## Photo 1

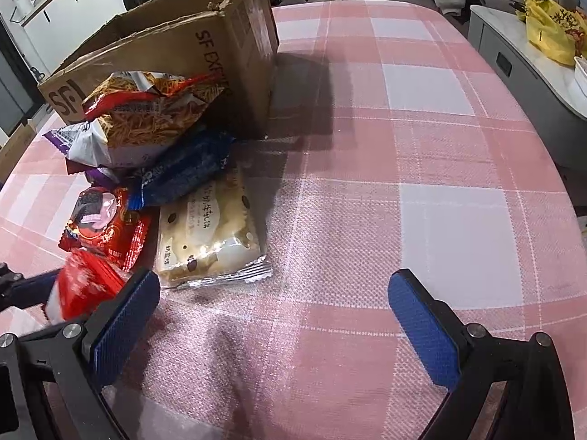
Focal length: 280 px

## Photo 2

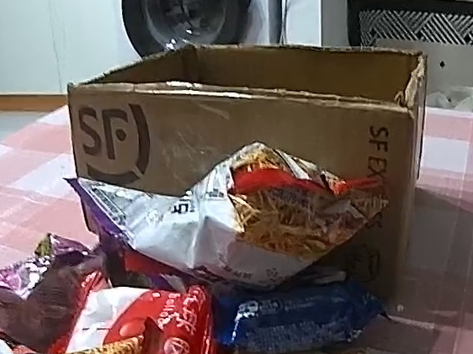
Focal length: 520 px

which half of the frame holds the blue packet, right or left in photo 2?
right
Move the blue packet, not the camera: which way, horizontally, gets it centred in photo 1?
right
